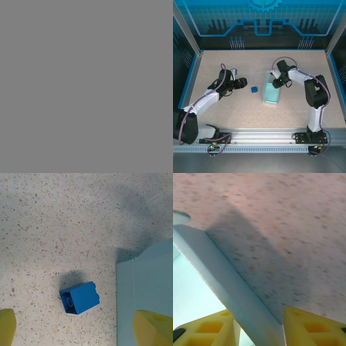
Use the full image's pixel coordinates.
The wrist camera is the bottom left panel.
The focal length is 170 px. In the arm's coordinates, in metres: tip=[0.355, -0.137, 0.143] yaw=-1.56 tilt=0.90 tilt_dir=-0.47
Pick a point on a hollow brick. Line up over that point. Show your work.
Hollow brick: pixel (79, 298)
Spot straight below the gripper: (20, 311)
Offset right in the image ≈ 0.065 m
Offset up in the image ≈ 0.016 m
Image right, in the arm's axes = (cos(yaw), sin(yaw)) = (cos(-1.56), sin(-1.56)) = (0.011, -1.000)
Image up, in the arm's axes = (-sin(yaw), cos(yaw)) = (1.000, 0.011)
Move = offset right × image right + offset up × image up = 0.065 × (0.011, -1.000) + 0.016 × (1.000, 0.011) = (0.017, -0.065) m
Target = tip + move = (0.355, -0.137) + (0.017, -0.065) = (0.372, -0.202) m
Distance to move = √(0.017² + (-0.065)²) = 0.067 m
Lined up already (within 0.02 m)? 0.067 ≥ 0.02, so no
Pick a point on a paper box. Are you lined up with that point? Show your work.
Paper box: pixel (166, 291)
Spot straight below the gripper: (20, 311)
Offset right in the image ≈ 0.153 m
Offset up in the image ≈ 0.025 m
Image right, in the arm's axes = (cos(yaw), sin(yaw)) = (cos(-1.56), sin(-1.56)) = (0.011, -1.000)
Image up, in the arm's axes = (-sin(yaw), cos(yaw)) = (1.000, 0.011)
Move = offset right × image right + offset up × image up = 0.153 × (0.011, -1.000) + 0.025 × (1.000, 0.011) = (0.027, -0.153) m
Target = tip + move = (0.355, -0.137) + (0.027, -0.153) = (0.382, -0.290) m
Distance to move = √(0.027² + (-0.153)²) = 0.155 m
Lined up (within 0.02 m)? 0.155 ≥ 0.02, so no
